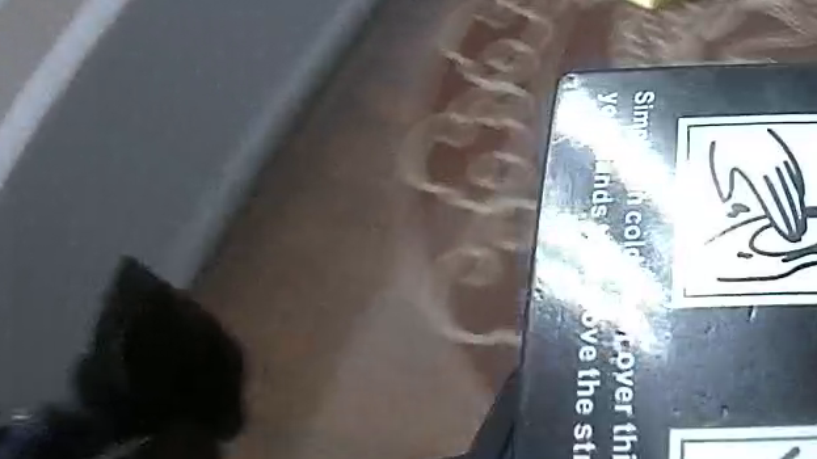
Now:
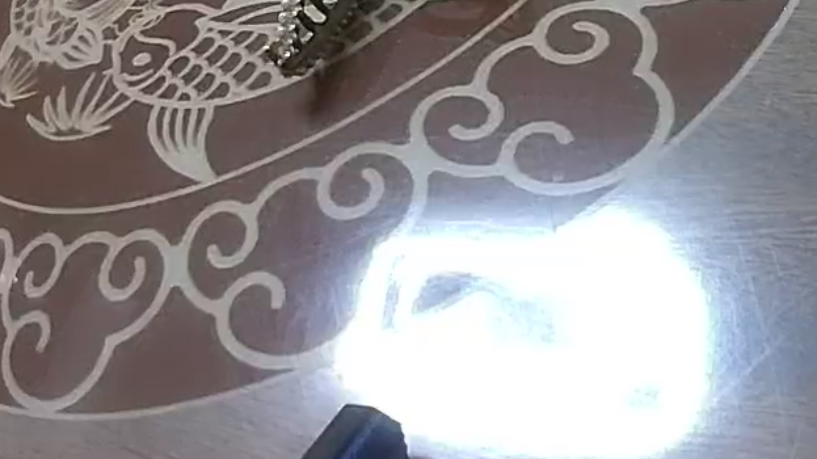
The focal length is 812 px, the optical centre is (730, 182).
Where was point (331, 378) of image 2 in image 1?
out of view
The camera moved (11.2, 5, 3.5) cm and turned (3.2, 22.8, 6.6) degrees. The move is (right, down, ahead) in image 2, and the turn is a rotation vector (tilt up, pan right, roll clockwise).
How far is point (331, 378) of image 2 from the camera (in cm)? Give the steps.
Same point in image 1: out of view, so can't triangulate
Depth ≈ 12.0 cm
